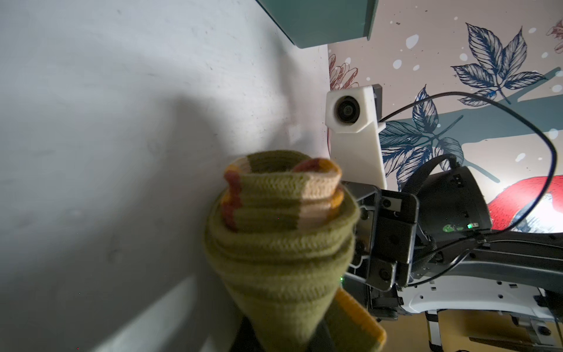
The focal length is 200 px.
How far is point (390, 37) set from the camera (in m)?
0.583

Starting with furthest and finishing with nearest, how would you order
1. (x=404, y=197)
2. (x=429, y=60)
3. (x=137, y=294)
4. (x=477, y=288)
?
(x=429, y=60), (x=477, y=288), (x=404, y=197), (x=137, y=294)

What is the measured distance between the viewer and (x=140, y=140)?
0.196 feet

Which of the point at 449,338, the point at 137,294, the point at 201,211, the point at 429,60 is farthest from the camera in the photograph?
the point at 449,338

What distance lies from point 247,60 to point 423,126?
2.182ft

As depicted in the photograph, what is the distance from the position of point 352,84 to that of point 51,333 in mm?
732

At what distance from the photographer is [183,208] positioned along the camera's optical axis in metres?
0.076

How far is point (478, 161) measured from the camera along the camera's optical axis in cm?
56.9

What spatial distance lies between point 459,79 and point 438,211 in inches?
22.42

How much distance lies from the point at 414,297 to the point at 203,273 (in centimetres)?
44.5

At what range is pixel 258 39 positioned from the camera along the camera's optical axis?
0.141 m

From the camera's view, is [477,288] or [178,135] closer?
[178,135]

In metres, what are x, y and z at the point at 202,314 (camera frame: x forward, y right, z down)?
(0.085, -0.034, 0.058)

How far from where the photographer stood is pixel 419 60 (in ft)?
1.870

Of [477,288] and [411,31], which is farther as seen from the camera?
[411,31]

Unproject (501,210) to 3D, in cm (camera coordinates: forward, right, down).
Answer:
(56.8, 63.7, 10.5)

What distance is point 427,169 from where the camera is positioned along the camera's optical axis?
221 mm

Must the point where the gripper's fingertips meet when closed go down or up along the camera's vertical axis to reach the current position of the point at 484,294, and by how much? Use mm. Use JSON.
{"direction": "down", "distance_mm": 132}

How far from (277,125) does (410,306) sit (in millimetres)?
427

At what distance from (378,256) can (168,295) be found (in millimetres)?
137

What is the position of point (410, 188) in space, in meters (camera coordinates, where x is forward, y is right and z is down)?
(0.208, 0.137, 0.017)

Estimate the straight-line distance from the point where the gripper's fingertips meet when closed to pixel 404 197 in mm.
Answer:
114

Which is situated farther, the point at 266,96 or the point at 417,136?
the point at 417,136

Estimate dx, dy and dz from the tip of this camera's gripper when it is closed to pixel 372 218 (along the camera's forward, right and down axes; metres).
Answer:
(0.049, 0.067, -0.019)

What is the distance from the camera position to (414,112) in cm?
60.2

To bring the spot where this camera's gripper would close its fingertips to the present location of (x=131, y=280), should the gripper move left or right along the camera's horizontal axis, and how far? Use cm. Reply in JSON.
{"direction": "left", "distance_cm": 4.4}

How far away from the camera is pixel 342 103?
0.517ft
